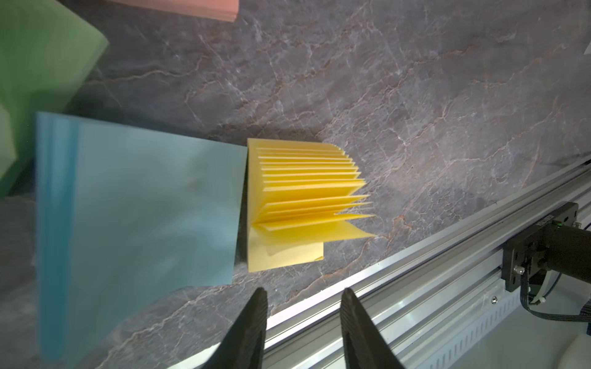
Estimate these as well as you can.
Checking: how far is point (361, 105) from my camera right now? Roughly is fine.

0.15 m

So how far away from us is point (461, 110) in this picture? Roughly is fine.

0.20 m

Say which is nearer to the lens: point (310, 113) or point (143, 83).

point (143, 83)

